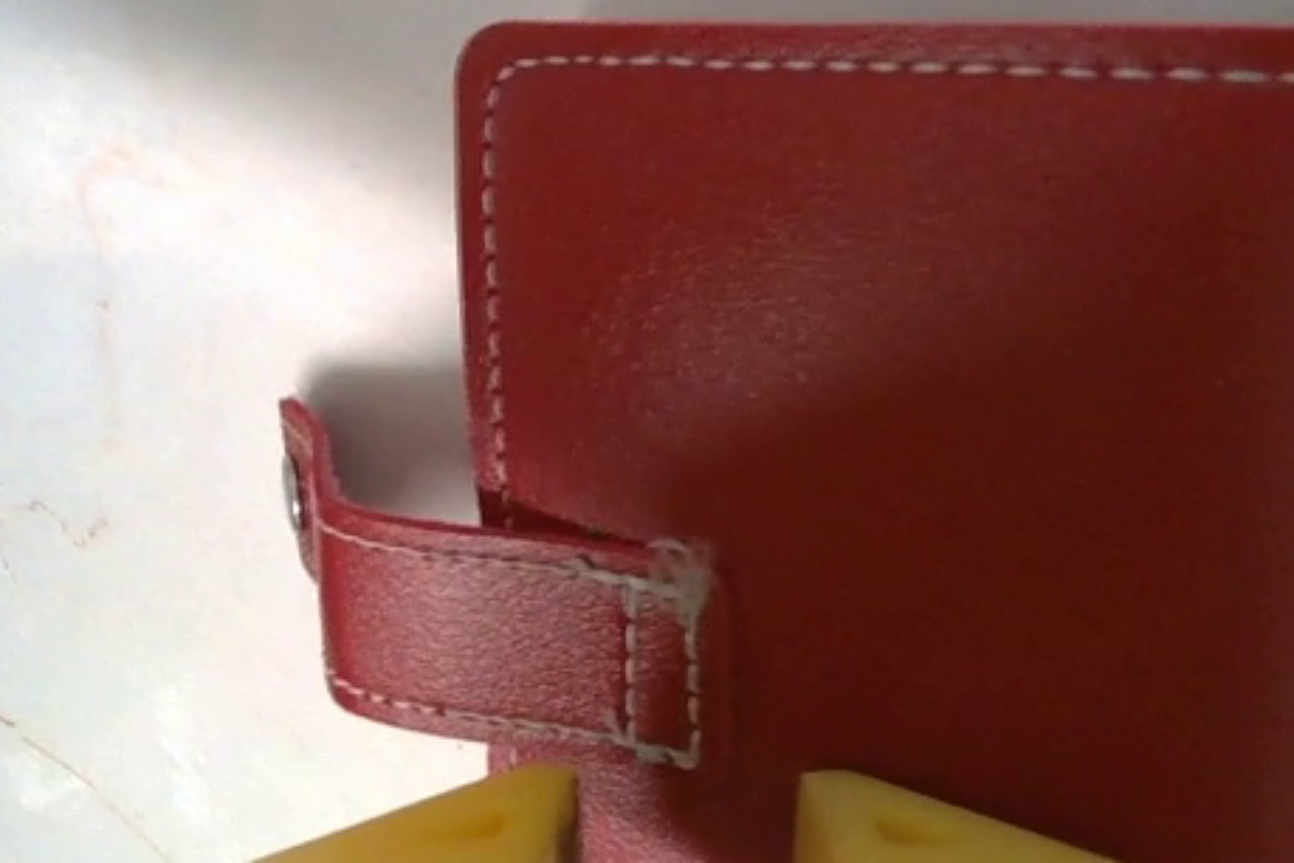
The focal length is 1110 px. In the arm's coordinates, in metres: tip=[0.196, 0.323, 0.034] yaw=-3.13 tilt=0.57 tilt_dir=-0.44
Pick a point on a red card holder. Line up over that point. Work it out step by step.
Red card holder: pixel (968, 401)
Spot straight below the gripper: (709, 803)
Gap right in the picture ≈ 0.020 m
Gap up in the picture ≈ 0.038 m
Picture right, in the arm's axes = (cos(yaw), sin(yaw)) = (cos(-3.13), sin(-3.13)) = (-1.000, -0.012)
Picture up, in the arm's axes = (-sin(yaw), cos(yaw)) = (0.012, -1.000)
Move = gap right × picture right + gap up × picture up = 0.020 × (-1.000, -0.012) + 0.038 × (0.012, -1.000) = (-0.020, -0.038) m
New position = tip + move = (0.196, 0.323) + (-0.020, -0.038) = (0.176, 0.285) m
Length of the move = √((-0.020)² + (-0.038)²) = 0.043 m
Already lined up (within 0.02 m)? 0.043 ≥ 0.02, so no
